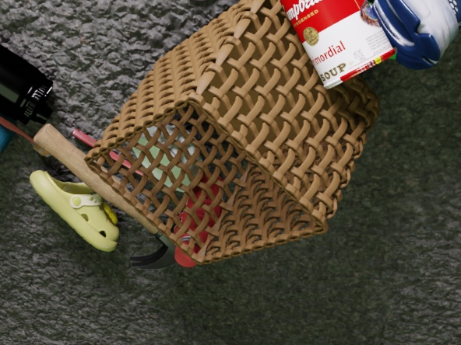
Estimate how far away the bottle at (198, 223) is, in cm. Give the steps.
Opposite edges: (215, 183), (176, 262)
Actual size across the line of sight ≈ 13.2 cm
Size in the image = sqrt((215 - 176)^2 + (262 - 183)^2) = 88 px
Focal length ≈ 710 px
Distance = focal length * actual size / size in the image = 710 * 13.2 / 88 = 106.5 cm
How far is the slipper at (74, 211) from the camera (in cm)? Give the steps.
Opposite edges: (36, 170), (116, 247)
Actual size across the line of sight ≈ 18.2 cm
Size in the image = sqrt((116 - 36)^2 + (247 - 170)^2) = 111 px
Distance = focal length * actual size / size in the image = 710 * 18.2 / 111 = 116.4 cm
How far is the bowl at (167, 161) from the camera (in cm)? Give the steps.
Opposite edges: (140, 135), (190, 184)
Actual size across the line of sight ≈ 10.4 cm
Size in the image = sqrt((190 - 140)^2 + (184 - 135)^2) = 70 px
Distance = focal length * actual size / size in the image = 710 * 10.4 / 70 = 105.5 cm
